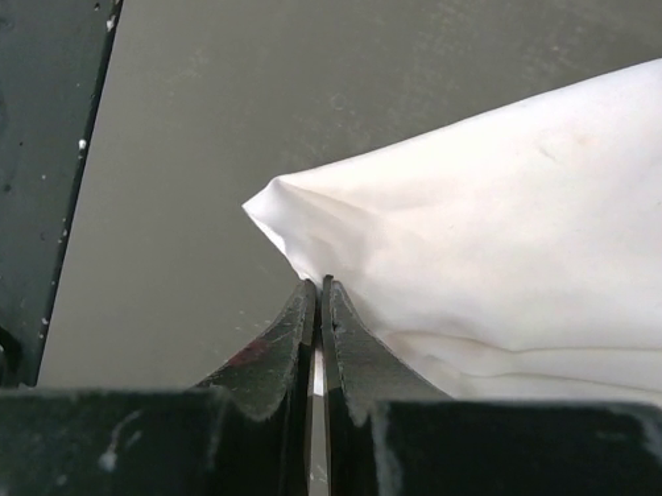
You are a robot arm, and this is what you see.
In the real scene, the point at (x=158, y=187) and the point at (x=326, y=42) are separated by 0.093 m, point to point.
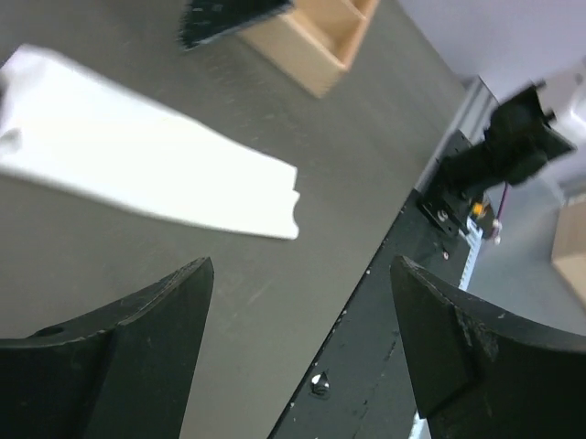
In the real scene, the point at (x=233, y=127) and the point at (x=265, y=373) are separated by 0.215 m, point to point.
